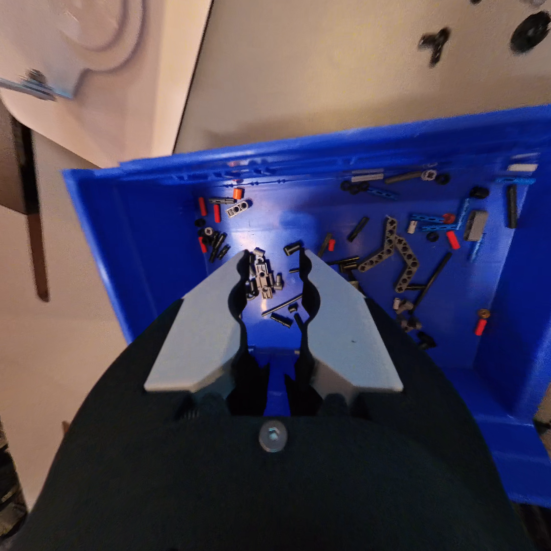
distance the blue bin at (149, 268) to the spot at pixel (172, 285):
2.8 cm
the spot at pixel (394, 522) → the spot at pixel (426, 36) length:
22.9 cm
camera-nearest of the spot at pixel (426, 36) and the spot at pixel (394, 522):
The spot at pixel (394, 522)
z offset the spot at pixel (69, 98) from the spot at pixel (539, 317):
3.1 cm
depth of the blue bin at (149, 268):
16.9 cm
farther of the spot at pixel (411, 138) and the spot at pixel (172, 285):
The spot at pixel (172, 285)
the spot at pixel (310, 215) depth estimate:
20.1 cm
